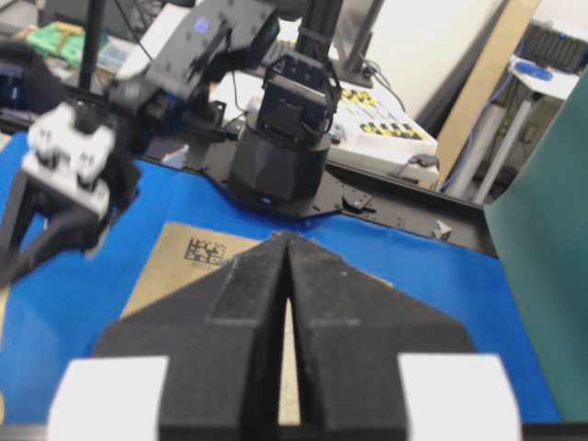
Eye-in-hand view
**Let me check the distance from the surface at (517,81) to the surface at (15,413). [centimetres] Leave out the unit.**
278.3

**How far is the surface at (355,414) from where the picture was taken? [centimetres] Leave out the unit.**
6.4

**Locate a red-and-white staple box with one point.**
not in the image

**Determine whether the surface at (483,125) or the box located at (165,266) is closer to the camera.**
box located at (165,266)

